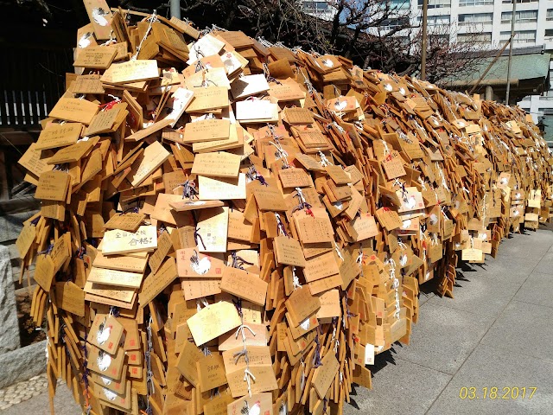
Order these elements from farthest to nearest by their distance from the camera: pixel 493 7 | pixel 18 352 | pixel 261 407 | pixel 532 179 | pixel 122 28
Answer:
1. pixel 493 7
2. pixel 532 179
3. pixel 18 352
4. pixel 122 28
5. pixel 261 407

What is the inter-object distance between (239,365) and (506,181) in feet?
17.5

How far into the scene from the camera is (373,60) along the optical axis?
9.26 meters

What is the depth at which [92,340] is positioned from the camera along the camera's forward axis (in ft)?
7.01

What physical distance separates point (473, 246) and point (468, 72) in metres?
10.4

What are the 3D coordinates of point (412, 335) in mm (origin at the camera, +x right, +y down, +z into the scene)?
(1222, 1152, 4023)

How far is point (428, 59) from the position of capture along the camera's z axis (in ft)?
34.4

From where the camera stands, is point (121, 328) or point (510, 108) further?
point (510, 108)

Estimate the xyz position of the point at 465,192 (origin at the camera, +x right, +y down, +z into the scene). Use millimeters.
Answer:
(1937, -155, 4598)

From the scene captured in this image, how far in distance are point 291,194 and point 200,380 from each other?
967 mm

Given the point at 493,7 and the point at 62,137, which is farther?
the point at 493,7

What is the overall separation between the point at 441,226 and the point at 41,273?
3160mm

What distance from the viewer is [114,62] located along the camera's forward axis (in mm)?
2295

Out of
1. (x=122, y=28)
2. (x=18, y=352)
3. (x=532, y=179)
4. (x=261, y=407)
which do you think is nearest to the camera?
(x=261, y=407)

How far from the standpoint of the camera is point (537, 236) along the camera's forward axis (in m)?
7.73

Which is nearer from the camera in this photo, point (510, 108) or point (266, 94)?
point (266, 94)

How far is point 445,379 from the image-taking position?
3311 mm

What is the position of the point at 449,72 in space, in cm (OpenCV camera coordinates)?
(456, -356, 1180)

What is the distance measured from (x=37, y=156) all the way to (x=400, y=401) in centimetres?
272

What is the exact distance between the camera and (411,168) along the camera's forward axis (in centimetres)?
345

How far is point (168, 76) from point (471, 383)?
9.63ft

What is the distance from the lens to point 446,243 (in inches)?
181

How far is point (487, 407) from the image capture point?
9.90 feet
